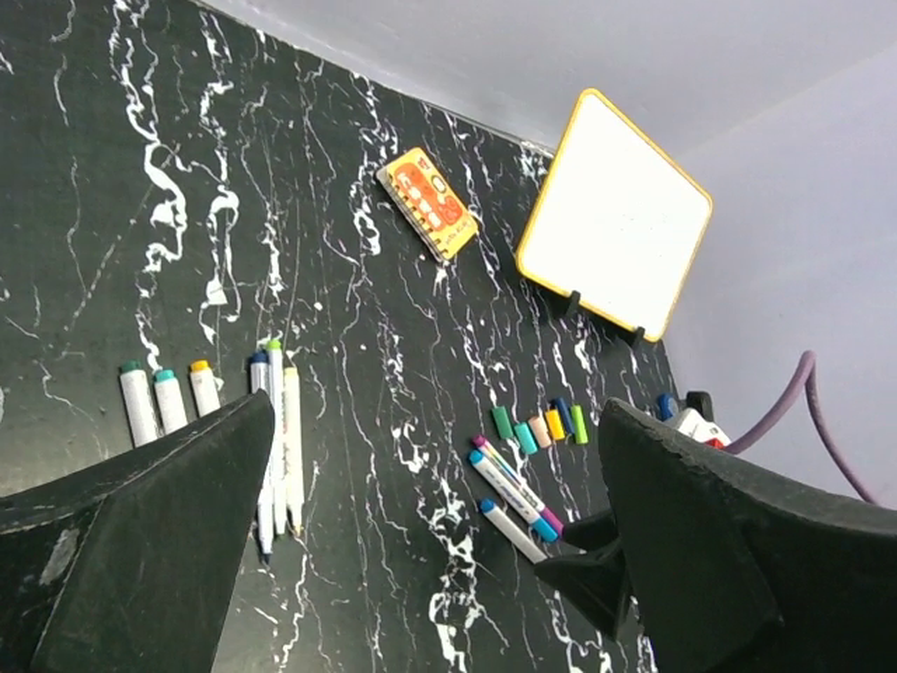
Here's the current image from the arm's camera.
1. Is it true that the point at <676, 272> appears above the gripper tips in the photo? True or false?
True.
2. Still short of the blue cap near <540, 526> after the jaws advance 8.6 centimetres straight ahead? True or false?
True.
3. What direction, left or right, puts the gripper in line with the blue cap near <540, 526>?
Right.
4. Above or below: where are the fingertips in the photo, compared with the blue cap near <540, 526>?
Above.
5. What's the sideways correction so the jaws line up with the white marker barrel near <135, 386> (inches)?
6.8 inches to the left.
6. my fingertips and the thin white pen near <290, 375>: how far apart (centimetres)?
25.4 centimetres.
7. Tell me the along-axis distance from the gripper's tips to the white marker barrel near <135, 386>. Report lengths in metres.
0.099 metres.
